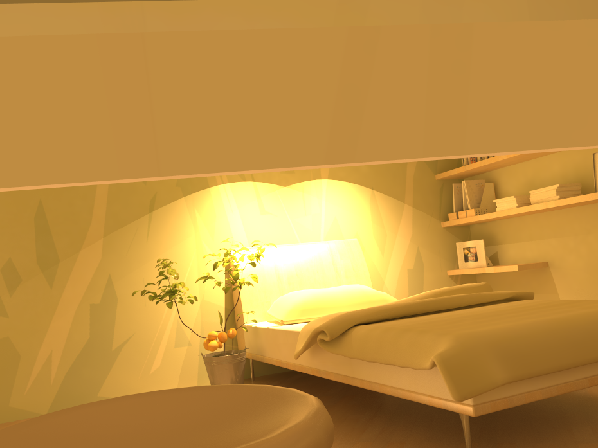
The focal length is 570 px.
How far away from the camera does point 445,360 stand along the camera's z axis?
1.76m

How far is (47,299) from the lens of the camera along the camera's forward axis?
3407 mm

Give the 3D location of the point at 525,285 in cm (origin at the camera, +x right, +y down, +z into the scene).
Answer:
(173, 47, 438)

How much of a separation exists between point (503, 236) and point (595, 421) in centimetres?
251

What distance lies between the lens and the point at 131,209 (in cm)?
369

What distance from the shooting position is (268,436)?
452 mm

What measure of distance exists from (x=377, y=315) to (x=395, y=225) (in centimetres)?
213

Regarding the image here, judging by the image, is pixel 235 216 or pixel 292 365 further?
pixel 235 216

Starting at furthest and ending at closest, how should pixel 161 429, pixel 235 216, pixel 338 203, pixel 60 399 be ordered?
pixel 338 203 → pixel 235 216 → pixel 60 399 → pixel 161 429

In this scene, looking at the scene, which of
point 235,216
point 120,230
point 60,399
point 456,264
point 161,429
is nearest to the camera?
point 161,429

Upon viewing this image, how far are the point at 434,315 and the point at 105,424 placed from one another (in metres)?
2.13

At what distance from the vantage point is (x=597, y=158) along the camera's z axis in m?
3.62

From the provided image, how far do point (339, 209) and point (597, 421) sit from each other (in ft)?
8.15

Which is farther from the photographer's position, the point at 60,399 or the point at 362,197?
the point at 362,197

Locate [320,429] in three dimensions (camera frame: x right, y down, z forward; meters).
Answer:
(0.02, 0.18, 0.48)

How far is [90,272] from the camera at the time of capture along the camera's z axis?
11.6 ft

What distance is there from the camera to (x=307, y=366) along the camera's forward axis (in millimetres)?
2866

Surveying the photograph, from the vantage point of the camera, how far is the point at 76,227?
3.53 metres

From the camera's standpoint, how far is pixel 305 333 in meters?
2.75

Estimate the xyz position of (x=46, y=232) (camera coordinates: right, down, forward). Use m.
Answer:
(-1.54, 0.05, 3.45)

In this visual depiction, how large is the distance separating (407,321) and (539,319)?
0.58 m

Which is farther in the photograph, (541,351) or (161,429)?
(541,351)

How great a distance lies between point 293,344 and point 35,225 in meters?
1.74
